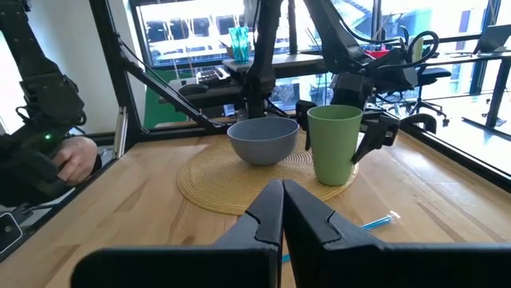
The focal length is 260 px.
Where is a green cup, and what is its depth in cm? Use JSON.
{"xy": [336, 129], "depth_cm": 38.7}
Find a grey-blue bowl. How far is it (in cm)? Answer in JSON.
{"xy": [247, 133], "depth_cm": 57.9}
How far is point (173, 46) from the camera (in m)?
3.289
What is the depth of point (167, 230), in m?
0.370
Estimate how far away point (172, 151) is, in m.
0.652
